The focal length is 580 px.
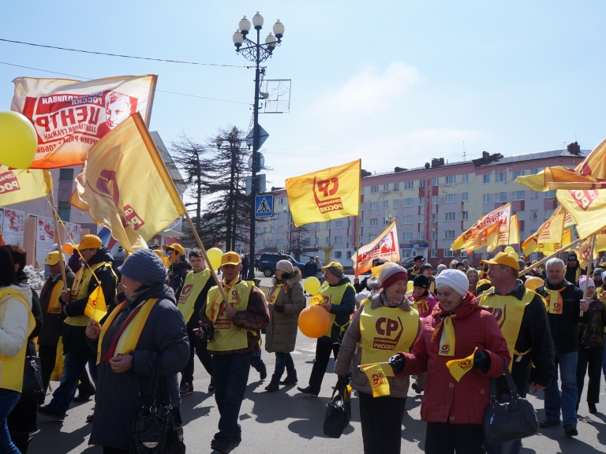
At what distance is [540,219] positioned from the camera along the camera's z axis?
6288cm

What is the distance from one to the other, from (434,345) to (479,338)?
1.10 feet

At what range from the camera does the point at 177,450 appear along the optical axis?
3.60 m

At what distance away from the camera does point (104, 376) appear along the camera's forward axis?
12.1ft

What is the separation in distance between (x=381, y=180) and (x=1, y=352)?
75.1 m

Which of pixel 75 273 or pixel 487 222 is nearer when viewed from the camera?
pixel 75 273

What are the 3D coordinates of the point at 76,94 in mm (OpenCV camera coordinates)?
(-2396, -1414, 6350)

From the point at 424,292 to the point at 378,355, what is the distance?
5.90 feet

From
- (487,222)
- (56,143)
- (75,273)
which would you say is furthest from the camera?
(487,222)

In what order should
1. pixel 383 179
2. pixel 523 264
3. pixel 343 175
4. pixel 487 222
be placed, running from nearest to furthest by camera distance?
1. pixel 343 175
2. pixel 523 264
3. pixel 487 222
4. pixel 383 179

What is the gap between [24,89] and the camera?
6264 mm

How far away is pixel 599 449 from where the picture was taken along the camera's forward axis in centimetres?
593

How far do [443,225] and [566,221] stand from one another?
184ft

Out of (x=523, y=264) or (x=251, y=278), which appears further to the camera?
(x=251, y=278)

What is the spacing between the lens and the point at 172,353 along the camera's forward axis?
363 centimetres

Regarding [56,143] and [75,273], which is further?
[75,273]

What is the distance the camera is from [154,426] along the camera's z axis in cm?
350

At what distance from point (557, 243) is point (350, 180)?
9489 millimetres

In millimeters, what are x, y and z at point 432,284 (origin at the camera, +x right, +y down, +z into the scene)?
(2563, 1152, 11427)

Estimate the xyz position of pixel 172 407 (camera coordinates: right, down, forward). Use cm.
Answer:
(-81, 113, 367)

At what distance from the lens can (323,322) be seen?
5580 millimetres

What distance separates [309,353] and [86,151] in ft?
23.2

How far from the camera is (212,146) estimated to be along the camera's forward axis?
32870mm
